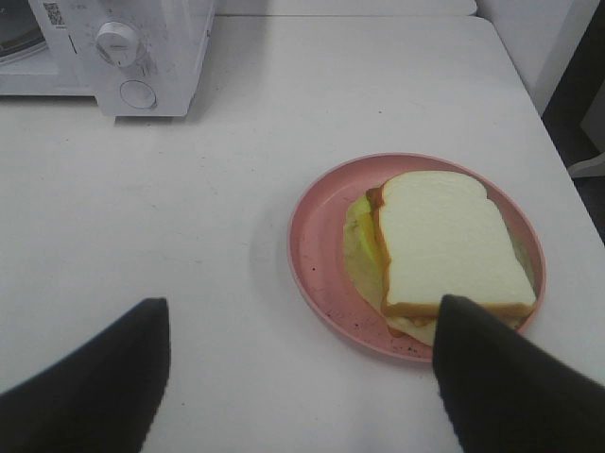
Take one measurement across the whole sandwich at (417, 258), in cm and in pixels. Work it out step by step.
Actual size: about 12.8 cm
Edge pixels: (349, 273), (513, 238)
Size in the image = sqrt((513 - 349)^2 + (273 - 238)^2) = 168 px
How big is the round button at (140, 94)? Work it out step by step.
Actual size: about 3.5 cm
Edge pixels: (120, 94), (154, 94)
Size in the image = 154 - 120 = 34 px
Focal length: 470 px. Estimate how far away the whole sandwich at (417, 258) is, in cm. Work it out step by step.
Distance from the camera = focal length * actual size / size in the image = 470 * 12.8 / 168 = 35.8 cm
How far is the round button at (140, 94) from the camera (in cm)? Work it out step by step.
Distance from the camera = focal length * actual size / size in the image = 470 * 3.5 / 34 = 48.4 cm
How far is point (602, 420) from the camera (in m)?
0.068
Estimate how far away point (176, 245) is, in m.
0.428
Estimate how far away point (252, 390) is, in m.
0.345
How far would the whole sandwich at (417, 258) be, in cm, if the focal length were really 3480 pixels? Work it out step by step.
Distance from the camera = focal length * actual size / size in the image = 3480 * 12.8 / 168 = 265.1 cm
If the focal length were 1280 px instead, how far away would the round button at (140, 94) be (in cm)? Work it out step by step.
Distance from the camera = focal length * actual size / size in the image = 1280 * 3.5 / 34 = 131.8 cm
